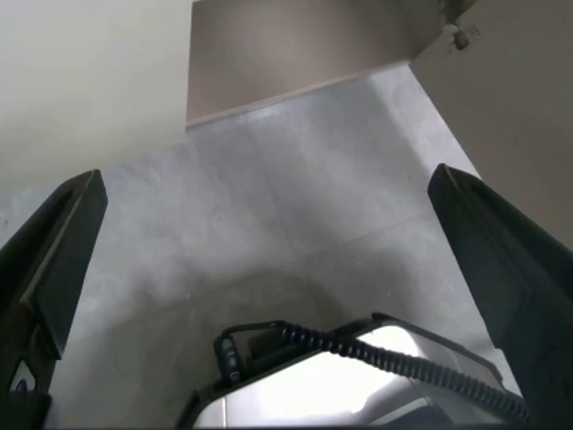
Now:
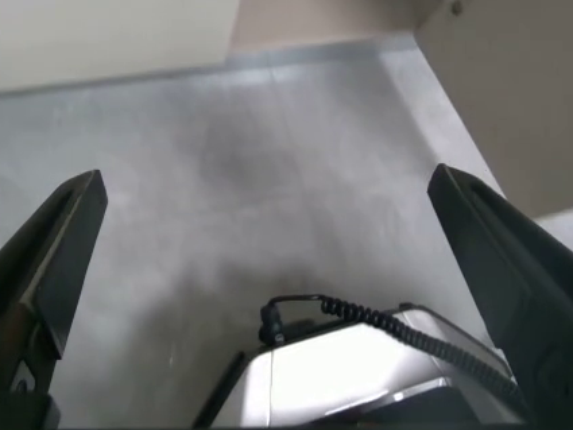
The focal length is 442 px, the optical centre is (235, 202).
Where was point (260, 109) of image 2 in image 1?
[236, 167]
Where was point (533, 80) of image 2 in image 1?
[563, 142]
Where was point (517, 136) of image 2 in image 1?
[542, 198]
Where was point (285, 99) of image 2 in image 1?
[263, 149]
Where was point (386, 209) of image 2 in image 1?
[390, 263]
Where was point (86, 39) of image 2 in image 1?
[4, 162]
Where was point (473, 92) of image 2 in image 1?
[486, 140]
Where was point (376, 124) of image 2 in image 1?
[372, 163]
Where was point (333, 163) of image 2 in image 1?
[326, 219]
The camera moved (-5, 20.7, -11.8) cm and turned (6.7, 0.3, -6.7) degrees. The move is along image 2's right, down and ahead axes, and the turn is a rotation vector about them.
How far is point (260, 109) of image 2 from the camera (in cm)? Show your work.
Match in image 1: (236, 167)
Lens distortion: small
Without the rotation = (236, 167) rotated by (-6.7, -0.3, 6.7) degrees = (235, 219)
Disparity in y = 219 − 109 = 110 px
Pixels from centre = 219 − 202 = 17 px
Depth = (focal length × move down − pixels from centre × move ahead) / disparity = (442 × 20.7 − 17 × (-11.8)) / 110 = (9149.4 − (-200.6)) / 110 = 9350 / 110 = 85.0 cm
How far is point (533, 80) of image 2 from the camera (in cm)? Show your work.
Match in image 1: (563, 142)
Lens distortion: small
Without the rotation = (563, 142) rotated by (-6.7, -0.3, 6.7) degrees = (560, 232)
Disparity in y = 232 − 80 = 152 px
Pixels from centre = 232 − 202 = 30 px
Depth = (focal length × move down − pixels from centre × move ahead) / disparity = (442 × 20.7 − 30 × (-11.8)) / 152 = (9149.4 − (-354)) / 152 = 9503.4 / 152 = 62.5 cm
